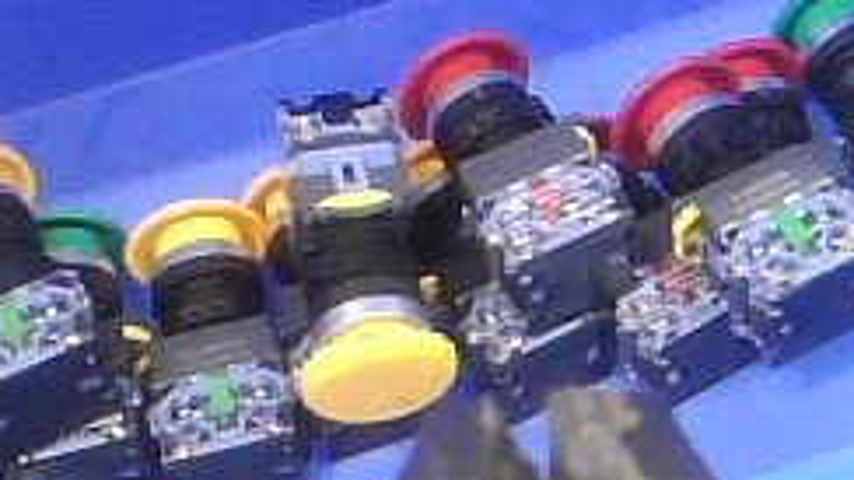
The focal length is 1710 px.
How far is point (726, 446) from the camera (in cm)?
42.9
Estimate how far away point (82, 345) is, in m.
0.40
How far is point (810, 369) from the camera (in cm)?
44.1
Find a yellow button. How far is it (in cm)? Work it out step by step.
Position in the image: (386, 362)
Edge pixels: (302, 369), (456, 369)
Size in pixels = 456 - 302 = 154 px
Physical size ≈ 3.6 cm
Distance from the camera = focal length * physical size / size in pixels = 1710 * 3.6 / 154 = 40.0 cm
